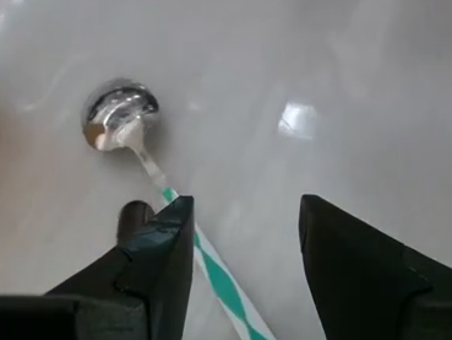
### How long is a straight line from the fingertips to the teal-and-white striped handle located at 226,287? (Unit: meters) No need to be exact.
0.08

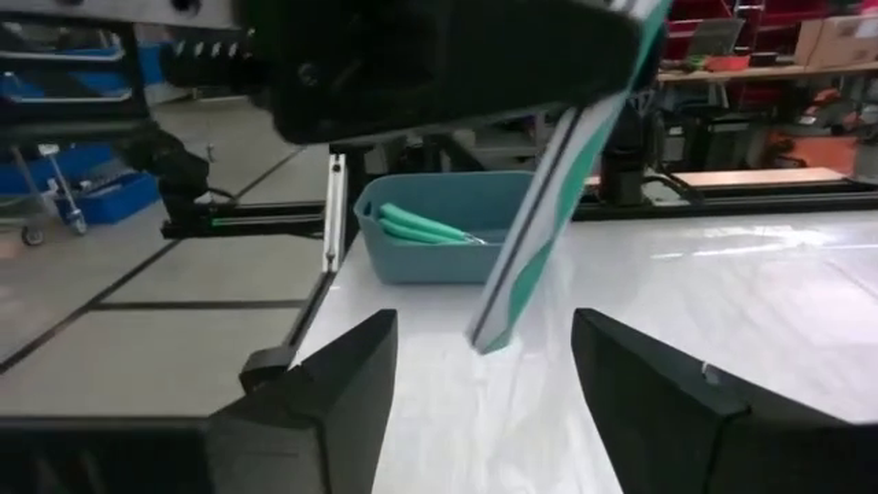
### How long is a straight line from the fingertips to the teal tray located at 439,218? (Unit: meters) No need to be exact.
0.44

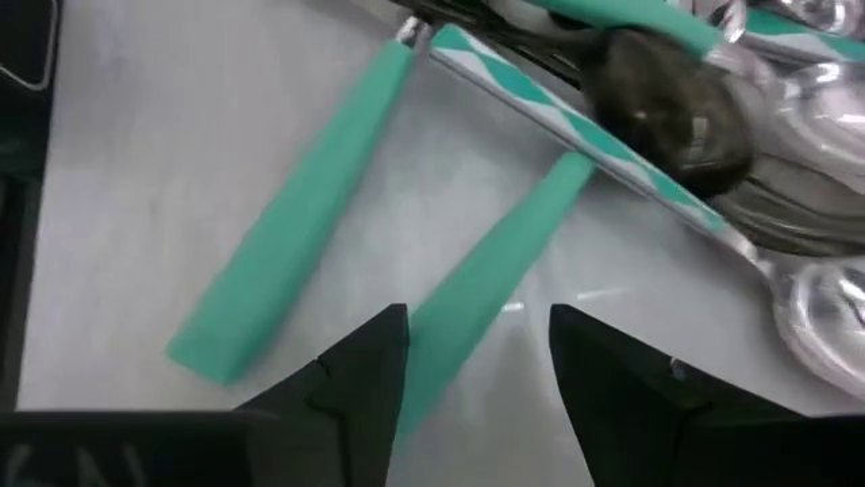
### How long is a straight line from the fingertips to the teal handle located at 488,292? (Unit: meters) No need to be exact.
0.01

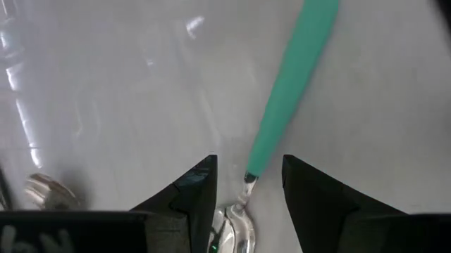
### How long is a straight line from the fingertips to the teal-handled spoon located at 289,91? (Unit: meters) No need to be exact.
0.06

